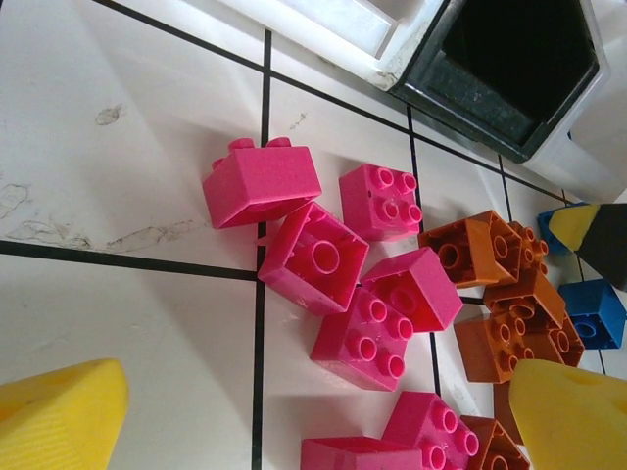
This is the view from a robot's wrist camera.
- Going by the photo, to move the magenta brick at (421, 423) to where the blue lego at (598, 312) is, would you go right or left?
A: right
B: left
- A
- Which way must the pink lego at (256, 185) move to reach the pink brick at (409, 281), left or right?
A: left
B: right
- B
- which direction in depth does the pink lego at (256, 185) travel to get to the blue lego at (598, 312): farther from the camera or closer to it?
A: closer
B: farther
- B
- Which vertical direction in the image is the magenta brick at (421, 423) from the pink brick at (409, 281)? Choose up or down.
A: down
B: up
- A
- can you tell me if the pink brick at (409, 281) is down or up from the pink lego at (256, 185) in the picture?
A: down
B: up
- A
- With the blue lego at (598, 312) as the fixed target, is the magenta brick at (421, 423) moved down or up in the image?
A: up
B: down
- A
